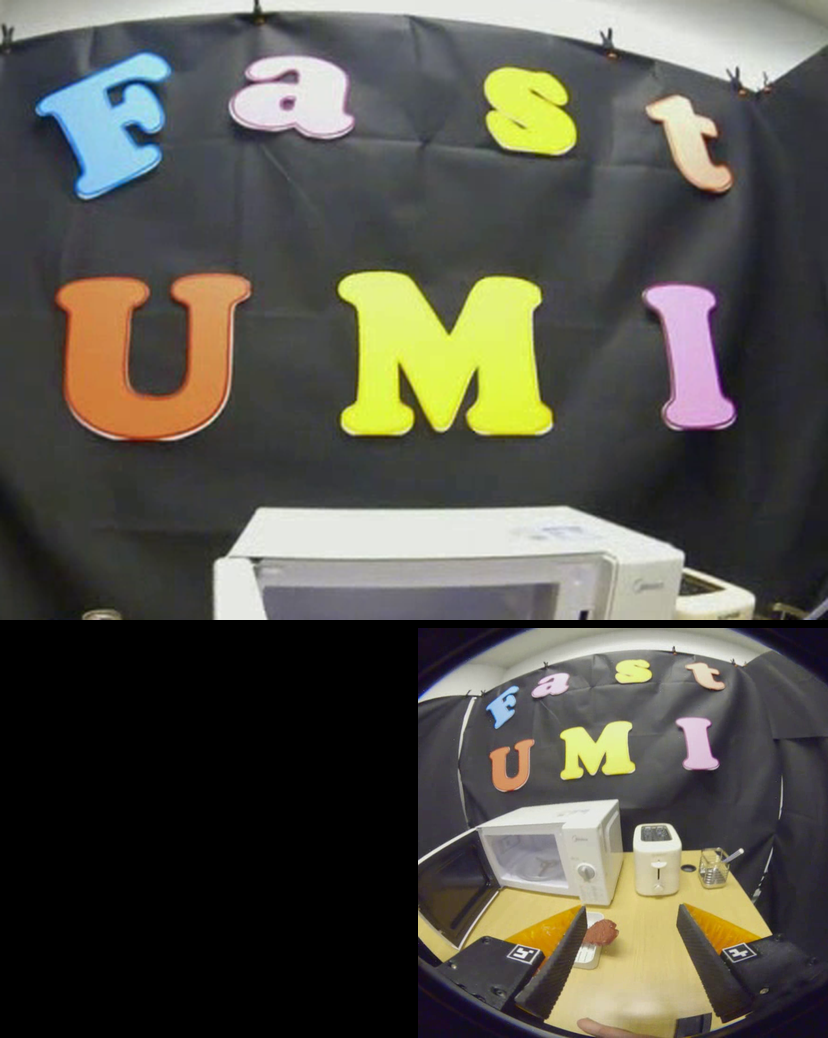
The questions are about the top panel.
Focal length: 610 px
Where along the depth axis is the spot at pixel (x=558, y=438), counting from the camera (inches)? About 35.7 inches.
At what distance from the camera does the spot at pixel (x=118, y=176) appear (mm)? About 904 millimetres.
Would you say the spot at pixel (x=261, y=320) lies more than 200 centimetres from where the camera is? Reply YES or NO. NO.
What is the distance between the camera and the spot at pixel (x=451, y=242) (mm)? About 981 millimetres.
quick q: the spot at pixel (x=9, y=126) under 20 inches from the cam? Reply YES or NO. NO.
